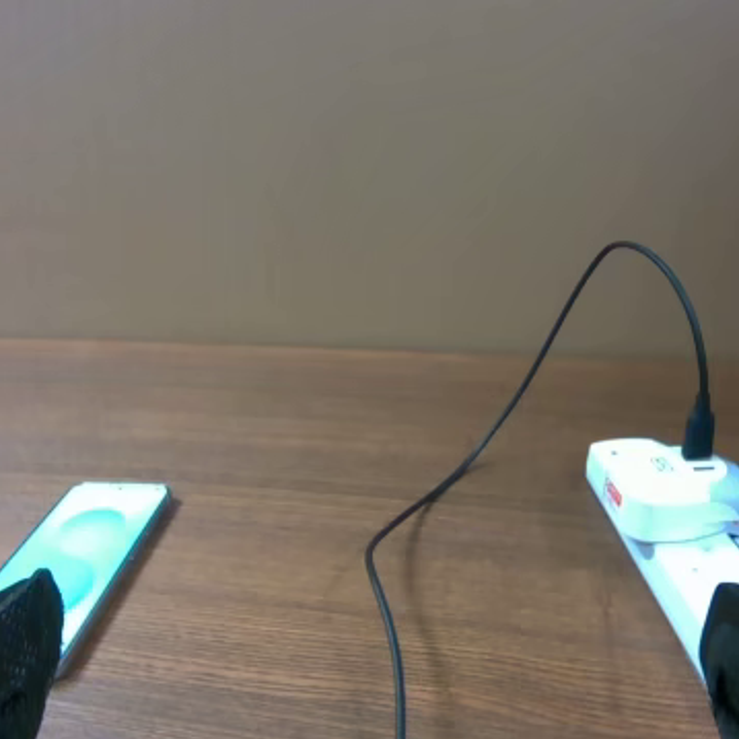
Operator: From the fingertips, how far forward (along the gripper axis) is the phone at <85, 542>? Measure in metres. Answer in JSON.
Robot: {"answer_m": 0.236}
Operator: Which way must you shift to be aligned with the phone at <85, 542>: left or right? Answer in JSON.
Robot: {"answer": "left"}
